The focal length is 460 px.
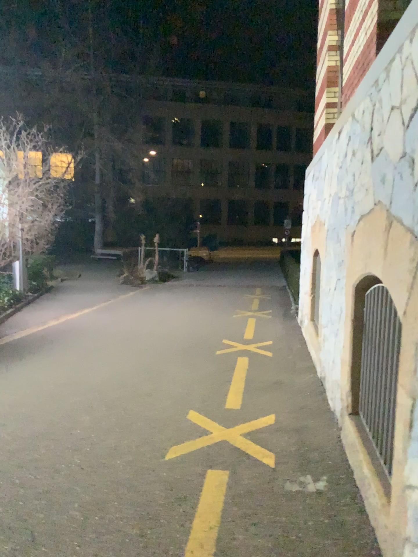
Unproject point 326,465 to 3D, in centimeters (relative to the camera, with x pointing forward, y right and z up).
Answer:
(326, 84, -137)

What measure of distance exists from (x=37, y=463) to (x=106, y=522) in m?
0.94

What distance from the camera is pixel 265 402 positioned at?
176 inches

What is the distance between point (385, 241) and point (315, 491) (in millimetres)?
1642

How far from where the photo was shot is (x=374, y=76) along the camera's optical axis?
8.20 feet

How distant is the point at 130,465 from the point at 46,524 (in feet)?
2.49

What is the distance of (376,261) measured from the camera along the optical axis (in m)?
2.51

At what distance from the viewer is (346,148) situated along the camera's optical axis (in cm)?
365

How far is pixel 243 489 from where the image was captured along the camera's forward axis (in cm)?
294

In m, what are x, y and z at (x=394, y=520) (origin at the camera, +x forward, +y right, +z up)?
(1.93, 0.78, -1.04)

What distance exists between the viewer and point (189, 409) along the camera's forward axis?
434 cm

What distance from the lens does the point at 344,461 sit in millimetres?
3340

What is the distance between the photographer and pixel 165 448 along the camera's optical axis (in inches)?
139

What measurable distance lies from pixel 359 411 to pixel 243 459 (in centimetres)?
90

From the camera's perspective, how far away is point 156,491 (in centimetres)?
293

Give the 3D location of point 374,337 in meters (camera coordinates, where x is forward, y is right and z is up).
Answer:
(2.73, 0.99, -0.39)
